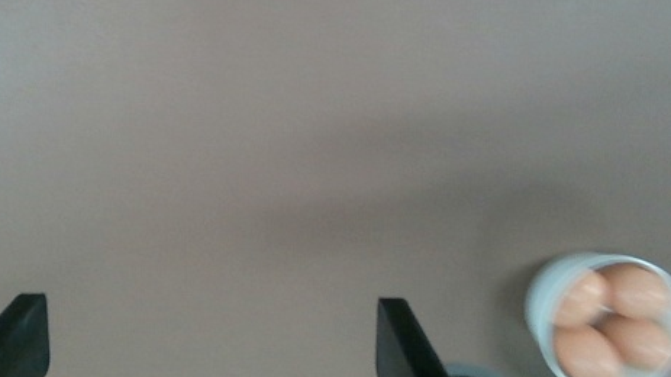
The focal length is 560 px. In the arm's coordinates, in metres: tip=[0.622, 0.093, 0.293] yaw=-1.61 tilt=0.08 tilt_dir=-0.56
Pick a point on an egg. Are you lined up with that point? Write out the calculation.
Egg: at (584, 350)
Going straight down, the gripper lands at: (223, 161)
Offset right in the image ≈ 0.289 m
Offset up in the image ≈ -0.154 m
Image right, in the arm's axes = (cos(yaw), sin(yaw)) = (cos(-1.61), sin(-1.61)) = (-0.039, -0.999)
Image up, in the arm's axes = (-sin(yaw), cos(yaw)) = (0.999, -0.039)
Move = offset right * image right + offset up * image up = 0.289 * (-0.039, -0.999) + (-0.154) * (0.999, -0.039) = (-0.165, -0.283) m
Target = tip + move = (0.622, 0.093) + (-0.165, -0.283) = (0.457, -0.190) m
Distance to move = sqrt((-0.165)^2 + (-0.283)^2) = 0.328 m
Lined up (within 0.02 m)? 0.328 >= 0.02, so no
